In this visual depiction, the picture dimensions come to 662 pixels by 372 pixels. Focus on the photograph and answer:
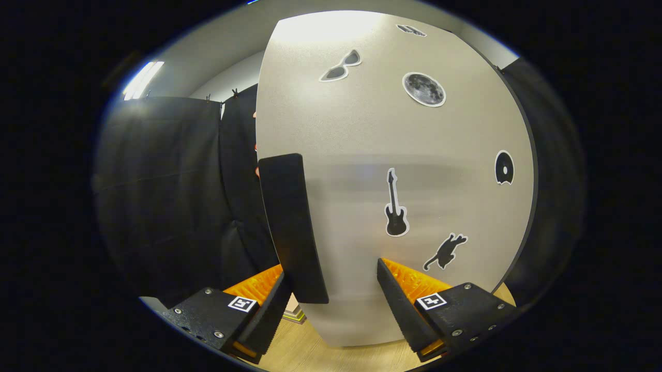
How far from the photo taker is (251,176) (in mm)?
798

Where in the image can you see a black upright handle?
(289, 222)

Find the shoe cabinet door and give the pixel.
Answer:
(414, 155)

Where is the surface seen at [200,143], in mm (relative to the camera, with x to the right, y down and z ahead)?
(-792, -333, 716)

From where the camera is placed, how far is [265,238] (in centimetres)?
82.4

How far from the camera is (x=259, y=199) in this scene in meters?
0.80

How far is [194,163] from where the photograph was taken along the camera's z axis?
2.255ft

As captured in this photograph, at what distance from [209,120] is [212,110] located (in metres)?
0.09

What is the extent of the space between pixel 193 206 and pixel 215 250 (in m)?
0.30

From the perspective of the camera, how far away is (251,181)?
800mm

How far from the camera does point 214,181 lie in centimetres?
79.3

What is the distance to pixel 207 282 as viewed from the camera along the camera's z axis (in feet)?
1.98

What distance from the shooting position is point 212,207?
2.480 feet

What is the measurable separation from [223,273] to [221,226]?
1.069 ft

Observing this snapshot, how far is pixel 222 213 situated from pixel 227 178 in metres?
0.23

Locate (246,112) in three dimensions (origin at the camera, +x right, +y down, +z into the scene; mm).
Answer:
(-509, -531, 773)
